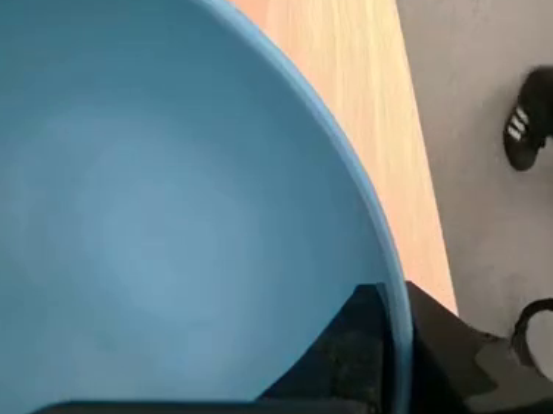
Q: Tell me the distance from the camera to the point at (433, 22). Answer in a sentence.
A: The camera is separated from the point at (433, 22) by 130.0 centimetres.
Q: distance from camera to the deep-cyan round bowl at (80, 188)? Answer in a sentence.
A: The deep-cyan round bowl at (80, 188) appears at a camera distance of 14.3 centimetres.
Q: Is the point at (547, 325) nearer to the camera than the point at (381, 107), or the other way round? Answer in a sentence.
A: Looking at the point at (381, 107) and the point at (547, 325), what sits nearer the lens is the point at (381, 107).
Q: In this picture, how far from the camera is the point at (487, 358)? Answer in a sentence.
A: In camera coordinates, the point at (487, 358) has a depth of 6.5 centimetres.
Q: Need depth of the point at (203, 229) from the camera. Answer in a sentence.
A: The distance between the lens and the point at (203, 229) is 14.1 centimetres.
